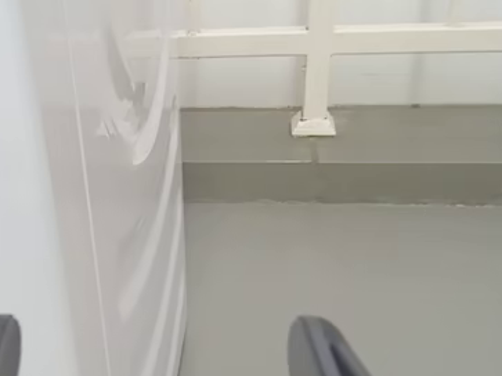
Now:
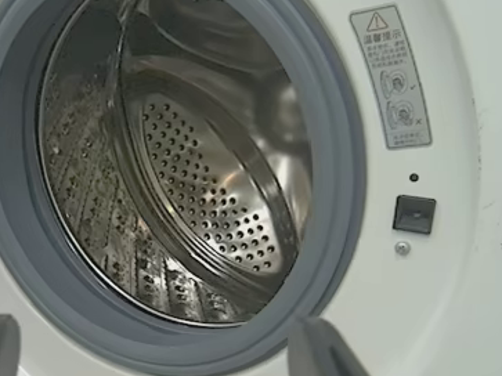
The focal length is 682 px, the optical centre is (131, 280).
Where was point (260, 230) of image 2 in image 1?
out of view
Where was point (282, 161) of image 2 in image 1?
out of view
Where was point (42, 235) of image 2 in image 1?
out of view
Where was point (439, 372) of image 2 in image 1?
out of view
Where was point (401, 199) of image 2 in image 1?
out of view
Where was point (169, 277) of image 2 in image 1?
out of view
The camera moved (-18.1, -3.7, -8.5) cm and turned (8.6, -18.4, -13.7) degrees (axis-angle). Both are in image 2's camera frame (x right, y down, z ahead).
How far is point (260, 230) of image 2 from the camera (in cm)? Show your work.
In image 1: out of view, so can't triangulate
Depth ≈ 86.7 cm
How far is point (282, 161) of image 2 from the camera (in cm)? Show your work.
In image 1: out of view, so can't triangulate
Depth ≈ 81.8 cm
